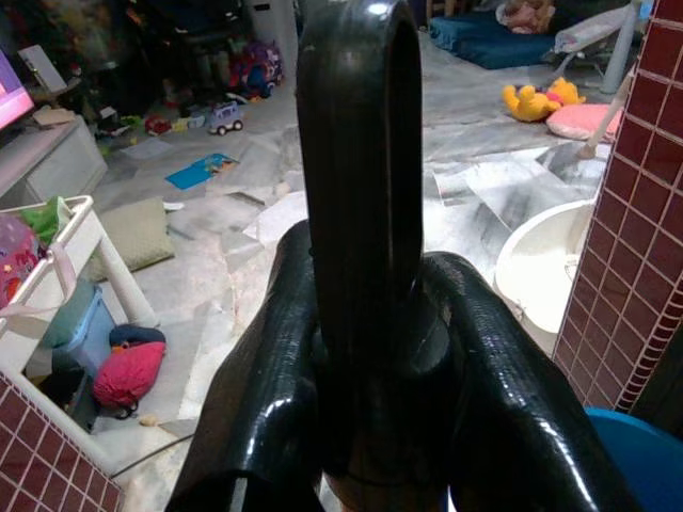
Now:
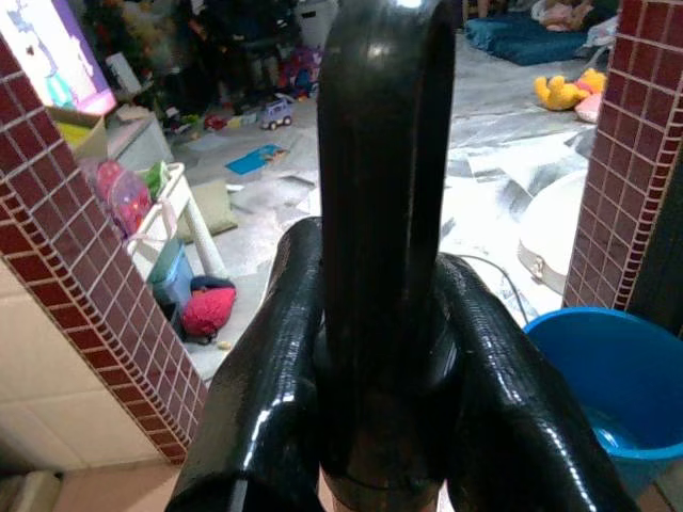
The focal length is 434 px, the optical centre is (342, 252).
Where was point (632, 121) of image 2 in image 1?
[655, 186]
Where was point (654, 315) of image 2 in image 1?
[666, 411]
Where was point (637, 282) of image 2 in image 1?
[650, 379]
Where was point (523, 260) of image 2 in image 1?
hidden
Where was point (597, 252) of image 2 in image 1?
[596, 331]
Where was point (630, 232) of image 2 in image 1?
[645, 322]
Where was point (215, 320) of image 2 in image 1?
[135, 387]
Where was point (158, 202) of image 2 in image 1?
[48, 254]
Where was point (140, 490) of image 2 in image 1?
out of view
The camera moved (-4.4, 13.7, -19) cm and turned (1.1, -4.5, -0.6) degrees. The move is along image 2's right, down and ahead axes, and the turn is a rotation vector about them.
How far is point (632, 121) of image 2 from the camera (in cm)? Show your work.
In image 1: (655, 186)
Lens distortion: small
Corrected for the turn = (655, 186) rotated by (-1.1, 4.5, 0.6) degrees = (710, 194)
Disparity in x = 710 − 632 = 78 px
Pixels from centre = 710 − 342 = 368 px
Depth = (focal length × move right − pixels from centre × move ahead) ÷ disparity = (434 × (-4.4) − 368 × (-19)) ÷ 78 = (-1909.6 − (-6992)) ÷ 78 = 5082.4 ÷ 78 = 65.2 cm
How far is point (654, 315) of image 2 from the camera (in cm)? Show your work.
In image 1: (666, 411)
Lens distortion: small
Corrected for the turn = (666, 411) rotated by (-1.1, 4.5, 0.6) degrees = (723, 435)
Disparity in y = 435 − 315 = 120 px
Pixels from centre = 435 − 252 = 183 px
Depth = (focal length × move down − pixels from centre × move ahead) ÷ disparity = (434 × 13.7 − 183 × (-19)) ÷ 120 = (5945.8 − (-3477)) ÷ 120 = 9422.8 ÷ 120 = 78.5 cm
